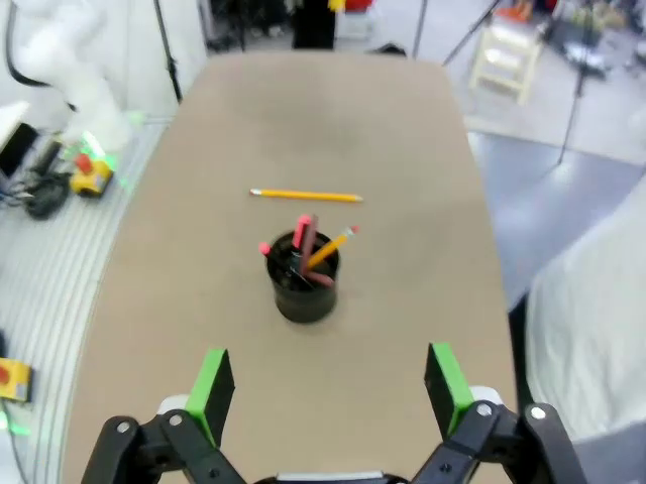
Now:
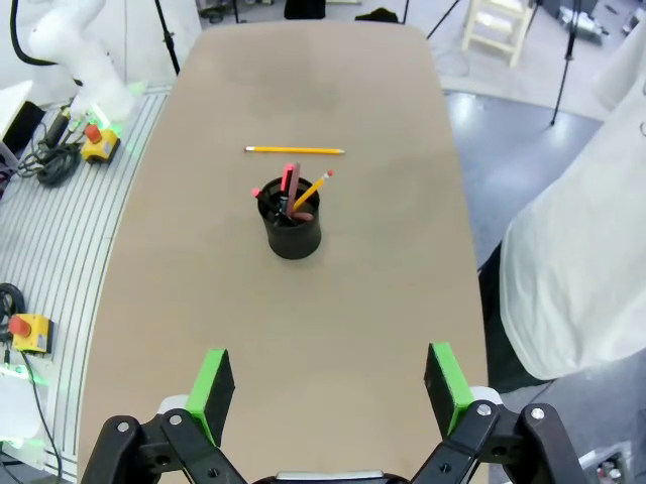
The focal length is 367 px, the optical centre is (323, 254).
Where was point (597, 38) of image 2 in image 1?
[601, 74]
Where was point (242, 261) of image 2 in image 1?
[245, 325]
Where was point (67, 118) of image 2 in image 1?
[58, 145]
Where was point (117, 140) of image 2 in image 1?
[110, 173]
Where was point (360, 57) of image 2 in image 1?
[377, 93]
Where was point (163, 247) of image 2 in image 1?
[153, 302]
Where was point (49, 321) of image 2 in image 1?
[30, 368]
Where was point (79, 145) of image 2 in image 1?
[68, 176]
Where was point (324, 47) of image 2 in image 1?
[338, 81]
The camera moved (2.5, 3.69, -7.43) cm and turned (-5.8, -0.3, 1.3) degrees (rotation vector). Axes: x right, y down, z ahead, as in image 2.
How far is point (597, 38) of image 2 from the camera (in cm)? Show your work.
In image 1: (601, 74)
Lens distortion: too large to triangulate
Estimated depth: about 268.6 cm
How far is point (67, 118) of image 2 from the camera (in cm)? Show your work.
In image 1: (58, 145)
Lens distortion: too large to triangulate
Estimated depth: about 85.0 cm
